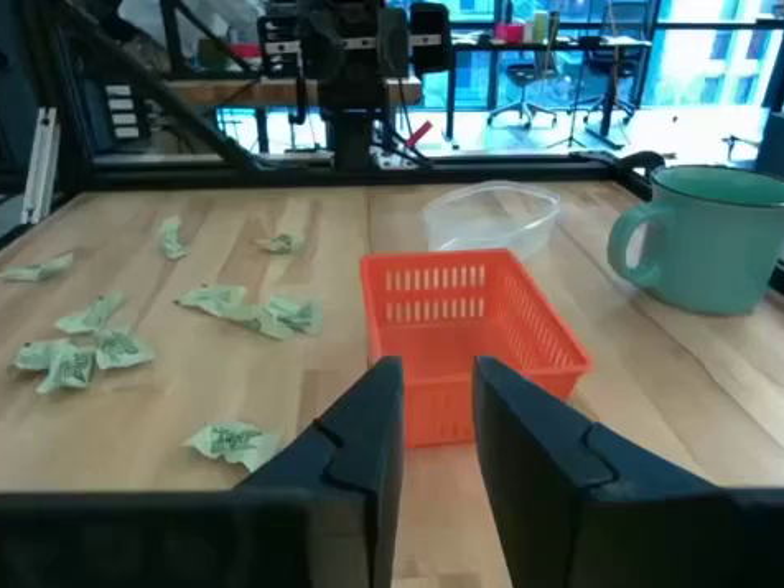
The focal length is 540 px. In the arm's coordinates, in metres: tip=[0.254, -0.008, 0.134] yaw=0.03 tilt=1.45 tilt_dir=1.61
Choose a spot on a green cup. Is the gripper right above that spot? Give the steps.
Green cup: pixel (712, 236)
Spot straight below the gripper: below the picture
Gap right in the picture ≈ 0.218 m
Gap up in the picture ≈ 0.285 m
Picture right, in the arm's axes = (cos(yaw), sin(yaw)) = (cos(0.03), sin(0.03)) = (1.000, 0.030)
Picture up, in the arm's axes = (-sin(yaw), cos(yaw)) = (-0.030, 1.000)
Move = gap right × picture right + gap up × picture up = 0.218 × (1.000, 0.030) + 0.285 × (-0.030, 1.000) = (0.209, 0.292) m
Goal = tip + move = (0.254, -0.008) + (0.209, 0.292) = (0.463, 0.284) m
Distance to move = √(0.209² + 0.292²) = 0.359 m
Lined up (within 0.02 m)? 0.359 ≥ 0.02, so no
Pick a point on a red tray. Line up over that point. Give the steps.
Red tray: pixel (468, 322)
Spot straight below the gripper: below the picture
Gap right in the picture ≈ 0.036 m
Gap up in the picture ≈ 0.266 m
Picture right, in the arm's axes = (cos(yaw), sin(yaw)) = (cos(0.03), sin(0.03)) = (1.000, 0.030)
Picture up, in the arm's axes = (-sin(yaw), cos(yaw)) = (-0.030, 1.000)
Move = gap right × picture right + gap up × picture up = 0.036 × (1.000, 0.030) + 0.266 × (-0.030, 1.000) = (0.028, 0.267) m
Goal = tip + move = (0.254, -0.008) + (0.028, 0.267) = (0.282, 0.259) m
Distance to move = √(0.028² + 0.267²) = 0.268 m
Lined up already (within 0.02 m)? 0.268 ≥ 0.02, so no
